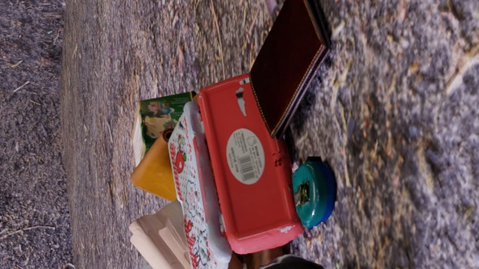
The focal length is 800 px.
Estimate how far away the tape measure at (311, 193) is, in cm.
71.1
